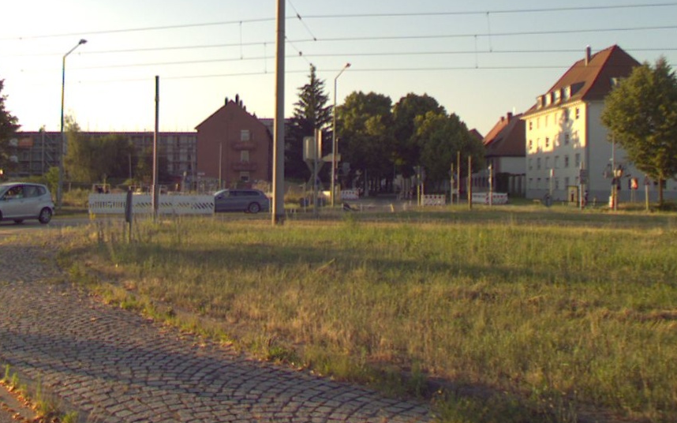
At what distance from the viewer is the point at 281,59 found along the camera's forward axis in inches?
902

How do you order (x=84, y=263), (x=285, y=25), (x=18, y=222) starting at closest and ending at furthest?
(x=84, y=263) → (x=285, y=25) → (x=18, y=222)

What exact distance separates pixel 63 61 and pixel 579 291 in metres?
44.2

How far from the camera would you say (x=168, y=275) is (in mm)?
9655

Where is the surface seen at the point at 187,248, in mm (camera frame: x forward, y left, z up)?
(13653, 2659, -630)

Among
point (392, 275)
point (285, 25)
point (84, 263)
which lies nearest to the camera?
point (392, 275)

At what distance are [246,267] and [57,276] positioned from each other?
2.64 metres

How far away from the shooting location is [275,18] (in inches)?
898

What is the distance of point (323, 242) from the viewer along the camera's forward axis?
45.1ft

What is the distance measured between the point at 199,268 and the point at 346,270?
6.48ft

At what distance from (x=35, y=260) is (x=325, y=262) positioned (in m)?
5.37

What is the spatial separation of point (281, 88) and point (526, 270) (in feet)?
46.9

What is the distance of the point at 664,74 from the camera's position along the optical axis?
232 ft

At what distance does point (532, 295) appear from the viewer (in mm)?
7859

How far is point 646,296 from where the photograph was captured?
25.5ft

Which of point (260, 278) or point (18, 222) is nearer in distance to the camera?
point (260, 278)

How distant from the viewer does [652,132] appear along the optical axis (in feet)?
232

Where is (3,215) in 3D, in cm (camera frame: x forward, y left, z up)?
(2639, 1183, -20)

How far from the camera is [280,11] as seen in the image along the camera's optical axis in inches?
899

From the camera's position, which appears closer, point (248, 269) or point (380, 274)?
point (380, 274)

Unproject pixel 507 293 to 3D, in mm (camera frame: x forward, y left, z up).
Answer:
(8142, -1585, -766)

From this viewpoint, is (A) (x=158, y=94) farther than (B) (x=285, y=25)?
No

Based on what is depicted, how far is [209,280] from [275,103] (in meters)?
14.2
